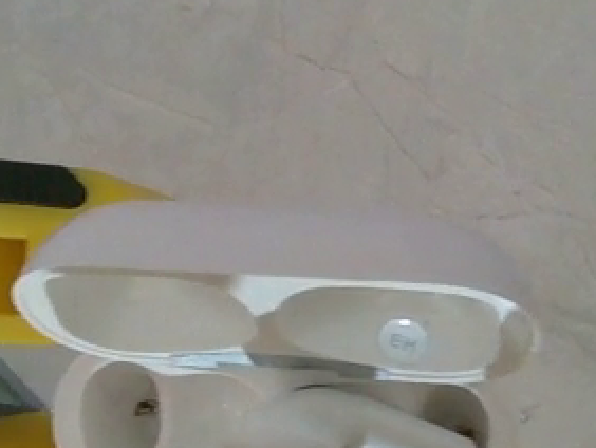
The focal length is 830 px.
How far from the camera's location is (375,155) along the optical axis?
0.366m

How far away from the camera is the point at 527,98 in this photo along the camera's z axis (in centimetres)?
33.9

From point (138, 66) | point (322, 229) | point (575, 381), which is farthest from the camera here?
point (138, 66)

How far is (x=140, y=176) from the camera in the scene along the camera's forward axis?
41.8 cm

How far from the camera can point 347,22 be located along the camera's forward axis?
1.224ft

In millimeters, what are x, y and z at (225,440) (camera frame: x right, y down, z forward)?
(-9, 27, 102)

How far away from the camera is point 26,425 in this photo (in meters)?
0.133

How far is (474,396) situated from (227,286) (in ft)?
0.110

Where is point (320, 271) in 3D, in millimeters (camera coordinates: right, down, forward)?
(2, 5, 85)

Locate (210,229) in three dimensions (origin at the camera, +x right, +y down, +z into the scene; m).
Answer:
(-0.009, 0.001, 0.090)

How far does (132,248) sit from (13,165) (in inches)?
1.35

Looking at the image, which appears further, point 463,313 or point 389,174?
point 389,174

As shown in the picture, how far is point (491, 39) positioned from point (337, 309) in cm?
27.7

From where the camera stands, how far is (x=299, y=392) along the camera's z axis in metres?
0.100

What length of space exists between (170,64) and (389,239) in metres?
0.343

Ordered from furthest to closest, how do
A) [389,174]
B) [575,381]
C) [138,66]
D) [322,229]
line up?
[138,66] > [389,174] > [575,381] > [322,229]

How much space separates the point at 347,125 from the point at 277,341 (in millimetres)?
281

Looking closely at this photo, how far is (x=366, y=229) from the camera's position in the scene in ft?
0.291

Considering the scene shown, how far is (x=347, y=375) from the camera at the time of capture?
10.2cm

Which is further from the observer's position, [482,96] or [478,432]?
[482,96]

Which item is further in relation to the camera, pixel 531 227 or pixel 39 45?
pixel 39 45

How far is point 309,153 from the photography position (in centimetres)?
38.0

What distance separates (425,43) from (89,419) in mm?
282
